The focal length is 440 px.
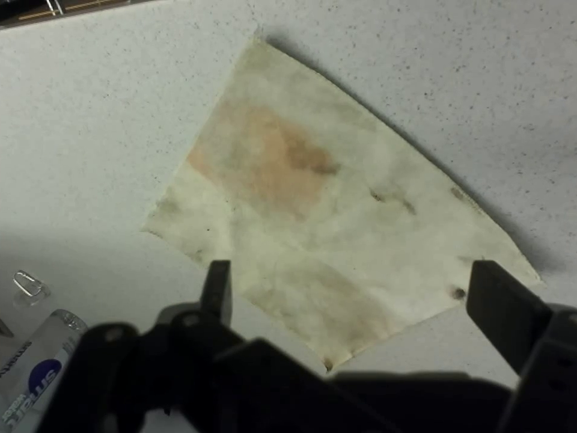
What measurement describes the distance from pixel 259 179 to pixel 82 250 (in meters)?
0.325

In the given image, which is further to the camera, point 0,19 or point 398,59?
point 0,19

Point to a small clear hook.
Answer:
(29,285)

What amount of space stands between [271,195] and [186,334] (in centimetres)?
31.7

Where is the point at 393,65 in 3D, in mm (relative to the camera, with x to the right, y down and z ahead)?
(72, -105, 311)

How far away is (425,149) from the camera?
343 millimetres

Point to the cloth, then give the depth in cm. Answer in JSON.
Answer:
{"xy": [309, 198], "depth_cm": 40.6}

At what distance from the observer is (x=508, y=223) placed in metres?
0.360

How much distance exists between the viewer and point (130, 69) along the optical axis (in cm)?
38.3

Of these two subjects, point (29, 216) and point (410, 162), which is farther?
point (29, 216)

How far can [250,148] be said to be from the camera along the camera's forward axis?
15.50 inches

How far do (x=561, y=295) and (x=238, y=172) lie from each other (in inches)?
11.78

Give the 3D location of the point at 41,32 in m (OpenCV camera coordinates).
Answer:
(-0.225, -0.168, 0.389)

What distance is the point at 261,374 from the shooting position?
8.8 cm

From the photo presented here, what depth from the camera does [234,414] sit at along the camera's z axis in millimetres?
98

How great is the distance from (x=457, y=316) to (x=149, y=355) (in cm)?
38.4

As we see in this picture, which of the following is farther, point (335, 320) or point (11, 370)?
point (11, 370)

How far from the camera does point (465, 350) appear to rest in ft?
1.520

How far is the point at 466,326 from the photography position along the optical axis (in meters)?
0.440
